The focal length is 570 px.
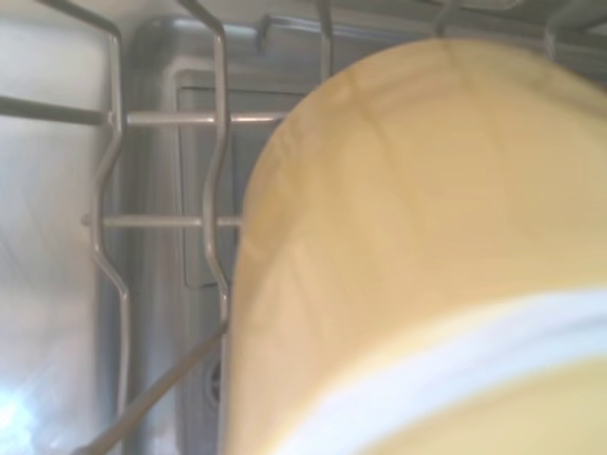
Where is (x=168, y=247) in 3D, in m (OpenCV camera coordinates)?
(-0.073, 0.009, 0.291)

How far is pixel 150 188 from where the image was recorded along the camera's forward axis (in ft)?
0.943

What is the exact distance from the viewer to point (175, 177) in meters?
0.291

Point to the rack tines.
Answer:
[218,171]

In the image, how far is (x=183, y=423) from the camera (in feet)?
1.000

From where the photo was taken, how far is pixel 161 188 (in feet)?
0.950

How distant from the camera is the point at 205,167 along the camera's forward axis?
0.294 m

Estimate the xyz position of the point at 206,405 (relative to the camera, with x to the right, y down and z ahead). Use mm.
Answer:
(-56, 93, 305)

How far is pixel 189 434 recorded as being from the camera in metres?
0.306

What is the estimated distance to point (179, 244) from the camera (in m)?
0.292

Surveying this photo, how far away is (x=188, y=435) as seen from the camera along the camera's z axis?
1.004 feet
